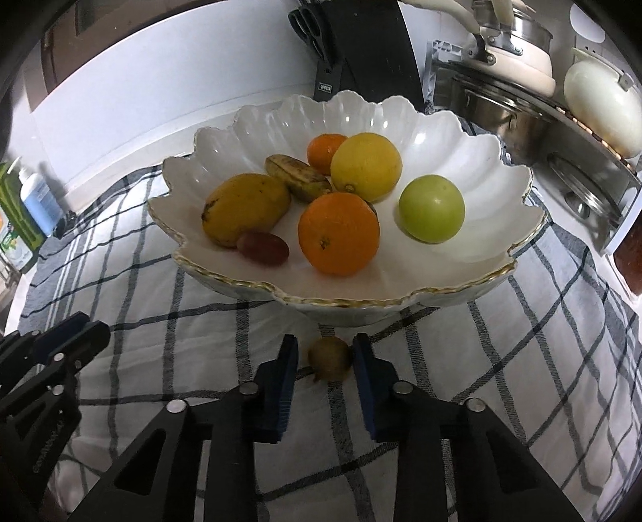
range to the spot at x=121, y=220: 22.9 cm
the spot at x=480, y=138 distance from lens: 17.6 cm
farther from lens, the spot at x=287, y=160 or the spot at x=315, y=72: the spot at x=315, y=72
